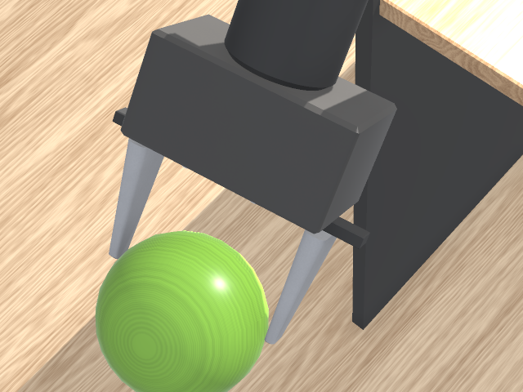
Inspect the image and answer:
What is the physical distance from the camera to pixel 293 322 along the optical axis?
5.724ft

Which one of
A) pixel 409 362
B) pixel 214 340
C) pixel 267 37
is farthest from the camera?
pixel 409 362

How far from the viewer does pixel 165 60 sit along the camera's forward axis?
50.5 centimetres

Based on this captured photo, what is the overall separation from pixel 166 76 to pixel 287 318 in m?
0.120

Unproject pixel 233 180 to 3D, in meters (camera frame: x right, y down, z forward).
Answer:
(-0.012, -0.007, 0.507)

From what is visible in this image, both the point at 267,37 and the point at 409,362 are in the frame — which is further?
the point at 409,362

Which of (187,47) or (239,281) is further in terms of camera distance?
(239,281)

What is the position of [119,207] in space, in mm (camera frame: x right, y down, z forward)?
(-64, 5, 553)

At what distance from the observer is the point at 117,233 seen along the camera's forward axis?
0.559 m

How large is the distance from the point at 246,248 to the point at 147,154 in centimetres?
127.4

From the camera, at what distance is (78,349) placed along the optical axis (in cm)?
174.4

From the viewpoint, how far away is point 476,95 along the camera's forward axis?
1.506m

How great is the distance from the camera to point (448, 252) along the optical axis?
1.786 metres

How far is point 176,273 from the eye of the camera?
52.7 cm

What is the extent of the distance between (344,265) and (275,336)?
1251mm

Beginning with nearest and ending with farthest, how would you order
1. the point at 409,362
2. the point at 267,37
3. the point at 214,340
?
the point at 267,37 < the point at 214,340 < the point at 409,362

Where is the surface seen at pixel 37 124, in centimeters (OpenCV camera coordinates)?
(-35.7, -11.4, 194.5)

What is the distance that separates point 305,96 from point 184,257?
94 mm

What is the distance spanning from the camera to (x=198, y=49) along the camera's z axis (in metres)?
0.500

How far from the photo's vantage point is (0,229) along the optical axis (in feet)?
6.074

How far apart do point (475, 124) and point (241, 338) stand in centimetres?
109.1

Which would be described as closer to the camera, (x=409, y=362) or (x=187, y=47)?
(x=187, y=47)

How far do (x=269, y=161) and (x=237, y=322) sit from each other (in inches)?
3.06
